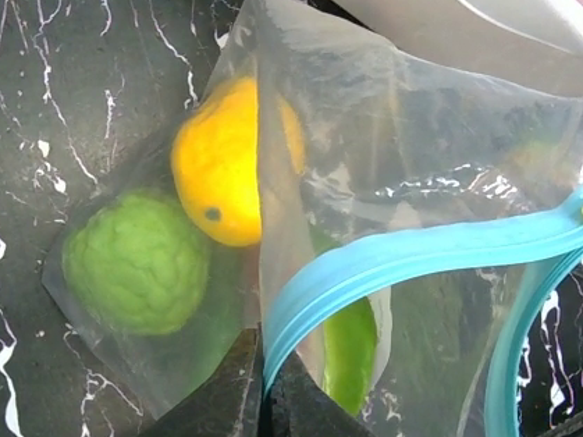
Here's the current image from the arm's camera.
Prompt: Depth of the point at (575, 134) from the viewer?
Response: 15.0 cm

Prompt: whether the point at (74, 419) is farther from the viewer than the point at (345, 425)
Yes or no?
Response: Yes

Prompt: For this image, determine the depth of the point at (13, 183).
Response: 31.8 cm

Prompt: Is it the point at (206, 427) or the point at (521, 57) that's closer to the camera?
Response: The point at (206, 427)

